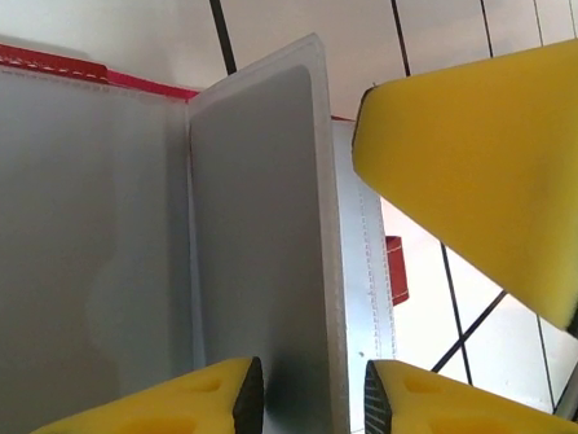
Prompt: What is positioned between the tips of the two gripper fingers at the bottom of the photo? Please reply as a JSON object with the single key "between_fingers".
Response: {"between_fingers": "upright panel with a pale border"}

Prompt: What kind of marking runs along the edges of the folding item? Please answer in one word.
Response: Stitching

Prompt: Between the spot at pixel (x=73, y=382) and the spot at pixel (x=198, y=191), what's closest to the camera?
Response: The spot at pixel (x=73, y=382).

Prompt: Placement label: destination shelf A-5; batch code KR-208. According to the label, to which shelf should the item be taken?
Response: Shelf A-5

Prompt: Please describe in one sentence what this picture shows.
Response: A gripper with yellow fingers is positioned over an open folding item with grey panels and red trim, which lies on a pale surface crossed by dark lines.

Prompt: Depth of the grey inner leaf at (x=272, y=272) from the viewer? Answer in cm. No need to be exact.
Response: 10 centimeters.

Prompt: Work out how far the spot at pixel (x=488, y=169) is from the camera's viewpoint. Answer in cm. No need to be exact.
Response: 6 centimeters.

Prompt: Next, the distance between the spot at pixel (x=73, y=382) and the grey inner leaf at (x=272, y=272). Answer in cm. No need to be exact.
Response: 4 centimeters.

